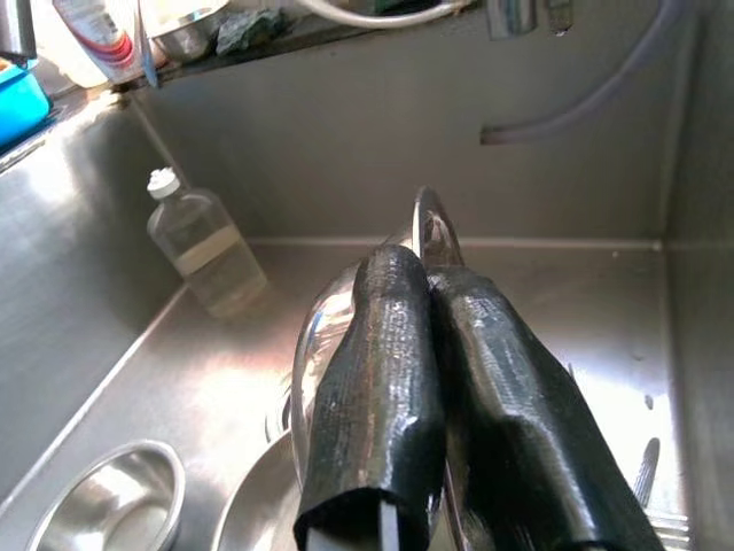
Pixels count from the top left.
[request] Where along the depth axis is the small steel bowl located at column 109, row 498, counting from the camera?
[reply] about 370 millimeters
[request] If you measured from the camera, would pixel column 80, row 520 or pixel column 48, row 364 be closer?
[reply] pixel column 80, row 520
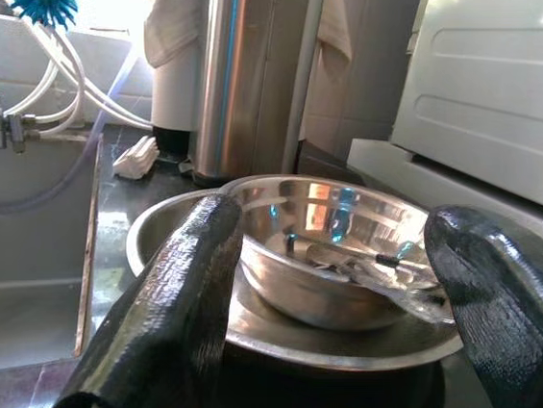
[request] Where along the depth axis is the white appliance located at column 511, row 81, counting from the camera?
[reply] about 411 millimeters
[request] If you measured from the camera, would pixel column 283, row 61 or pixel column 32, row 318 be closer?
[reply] pixel column 283, row 61
